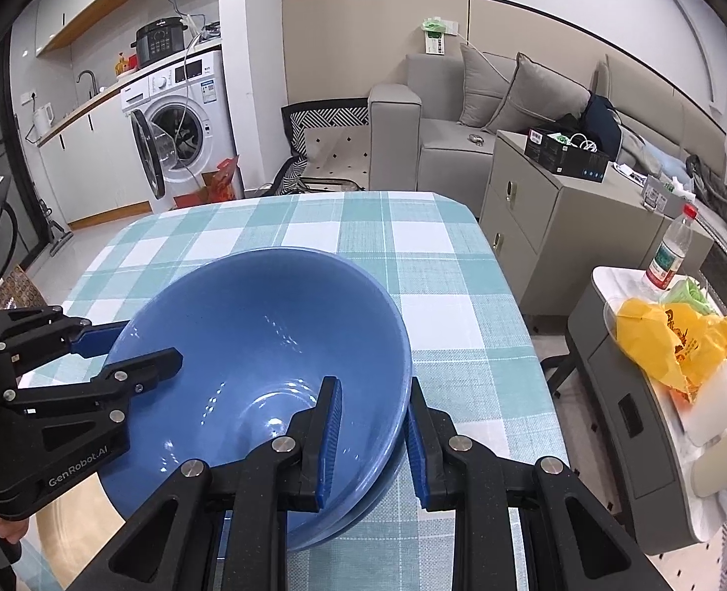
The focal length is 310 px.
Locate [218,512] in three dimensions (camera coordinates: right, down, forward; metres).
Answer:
(-0.041, 0.059, 0.061)

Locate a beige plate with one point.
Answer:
(71, 515)

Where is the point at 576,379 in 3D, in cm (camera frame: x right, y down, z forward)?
(62.0, 23.7, 70.3)

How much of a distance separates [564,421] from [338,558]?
736 mm

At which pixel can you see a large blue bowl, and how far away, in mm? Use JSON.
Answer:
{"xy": [265, 326], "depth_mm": 195}

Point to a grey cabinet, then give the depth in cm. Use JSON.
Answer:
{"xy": [553, 217], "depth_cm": 53.6}

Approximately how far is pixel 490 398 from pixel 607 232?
0.585 meters

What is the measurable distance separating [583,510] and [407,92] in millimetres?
1415

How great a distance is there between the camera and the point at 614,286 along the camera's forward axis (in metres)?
0.467

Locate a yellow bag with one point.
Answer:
(677, 341)

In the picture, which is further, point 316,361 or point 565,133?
point 565,133

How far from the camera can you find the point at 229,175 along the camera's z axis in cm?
123.4

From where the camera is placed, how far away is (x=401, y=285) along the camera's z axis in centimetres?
33.7

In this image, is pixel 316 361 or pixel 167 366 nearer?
pixel 167 366

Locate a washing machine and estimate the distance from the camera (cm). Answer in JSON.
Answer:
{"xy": [180, 128], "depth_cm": 113.1}

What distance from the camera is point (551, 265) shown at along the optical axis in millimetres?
612

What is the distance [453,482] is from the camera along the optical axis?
2.63 inches

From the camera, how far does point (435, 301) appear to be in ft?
1.040

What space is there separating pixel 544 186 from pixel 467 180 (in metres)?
0.565

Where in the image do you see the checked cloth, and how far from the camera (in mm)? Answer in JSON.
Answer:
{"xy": [433, 287], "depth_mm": 334}

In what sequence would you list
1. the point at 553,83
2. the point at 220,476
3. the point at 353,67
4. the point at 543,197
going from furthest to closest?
the point at 353,67, the point at 553,83, the point at 543,197, the point at 220,476

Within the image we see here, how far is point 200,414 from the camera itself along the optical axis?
169 millimetres

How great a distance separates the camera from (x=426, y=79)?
1.314m
